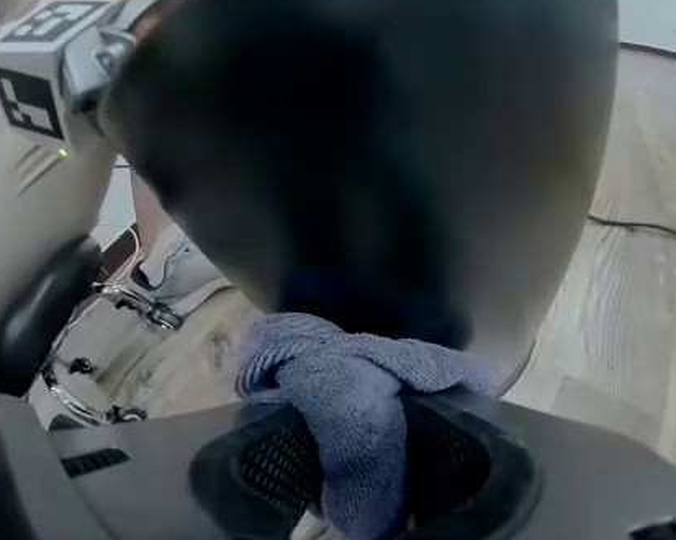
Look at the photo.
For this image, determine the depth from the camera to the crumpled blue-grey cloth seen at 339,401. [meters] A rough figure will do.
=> 0.08
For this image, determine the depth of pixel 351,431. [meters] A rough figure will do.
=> 0.07
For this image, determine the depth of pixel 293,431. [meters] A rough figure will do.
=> 0.07
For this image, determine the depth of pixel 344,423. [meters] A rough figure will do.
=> 0.07
